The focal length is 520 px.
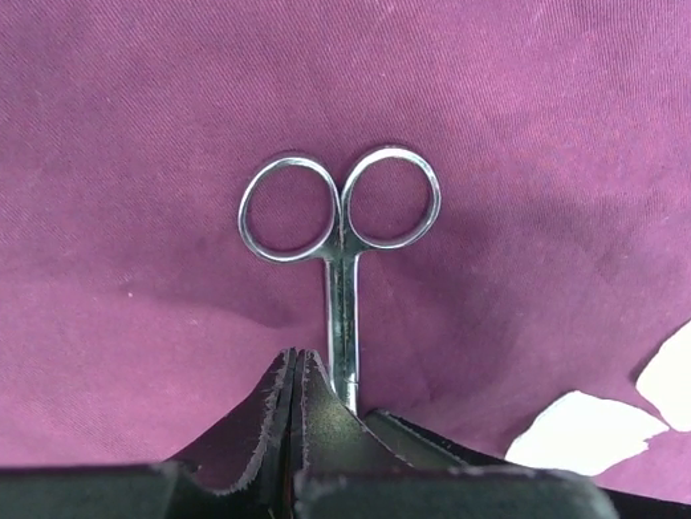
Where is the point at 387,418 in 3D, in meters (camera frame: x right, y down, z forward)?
(0.015, 0.058, 0.189)

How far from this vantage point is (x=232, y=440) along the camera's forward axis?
0.084 metres

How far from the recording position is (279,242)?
14.3cm

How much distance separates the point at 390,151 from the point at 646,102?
2.82 inches

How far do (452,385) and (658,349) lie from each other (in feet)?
0.284

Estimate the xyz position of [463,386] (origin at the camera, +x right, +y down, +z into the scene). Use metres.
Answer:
(0.044, 0.048, 0.196)

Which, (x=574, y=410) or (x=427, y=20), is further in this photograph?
(x=574, y=410)

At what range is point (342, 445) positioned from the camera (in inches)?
3.20

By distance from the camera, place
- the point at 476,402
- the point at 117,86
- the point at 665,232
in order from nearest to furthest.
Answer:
the point at 117,86
the point at 665,232
the point at 476,402

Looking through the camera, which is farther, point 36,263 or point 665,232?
point 665,232

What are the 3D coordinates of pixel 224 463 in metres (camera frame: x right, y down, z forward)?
(-0.017, 0.029, 0.072)

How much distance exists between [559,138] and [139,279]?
0.395ft

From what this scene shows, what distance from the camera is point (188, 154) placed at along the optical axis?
123 millimetres

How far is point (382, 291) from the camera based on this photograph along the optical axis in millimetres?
160

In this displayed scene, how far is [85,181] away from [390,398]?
0.417 feet

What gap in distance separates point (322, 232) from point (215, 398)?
0.072m

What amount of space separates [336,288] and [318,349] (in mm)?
26

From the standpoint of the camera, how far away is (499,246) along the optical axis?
0.159 m

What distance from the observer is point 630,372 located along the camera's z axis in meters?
0.213

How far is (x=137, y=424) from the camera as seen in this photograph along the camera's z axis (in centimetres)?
17.1

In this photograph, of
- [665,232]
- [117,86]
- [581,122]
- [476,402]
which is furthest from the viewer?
[476,402]

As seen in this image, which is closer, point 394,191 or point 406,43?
point 406,43

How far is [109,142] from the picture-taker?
117mm
